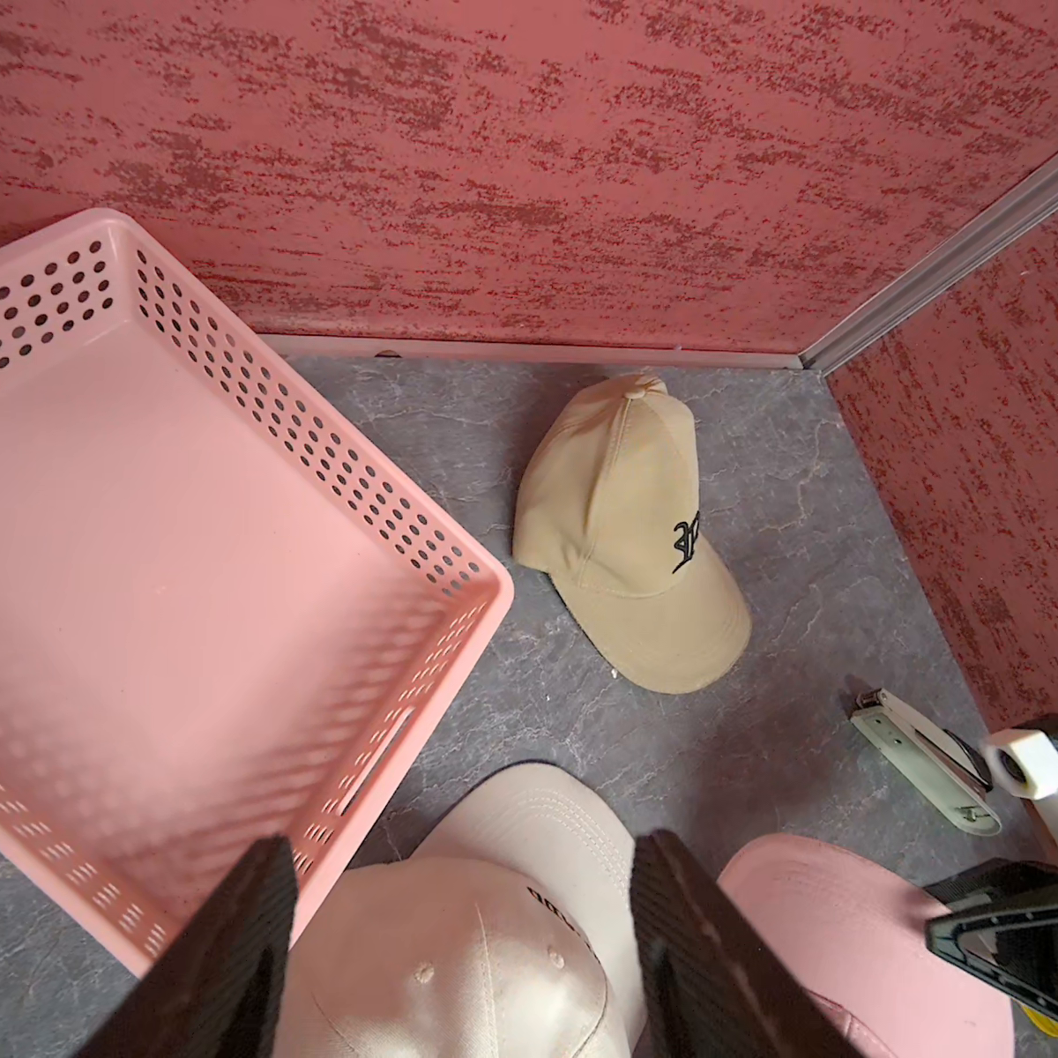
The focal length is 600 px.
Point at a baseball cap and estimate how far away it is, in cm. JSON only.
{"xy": [607, 494], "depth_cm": 43.6}
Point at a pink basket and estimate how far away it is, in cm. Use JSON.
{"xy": [78, 548], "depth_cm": 35.8}
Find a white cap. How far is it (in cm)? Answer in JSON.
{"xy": [466, 949], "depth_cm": 27.7}
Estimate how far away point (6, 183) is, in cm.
33.3
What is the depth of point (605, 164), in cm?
43.0
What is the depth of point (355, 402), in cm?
47.7
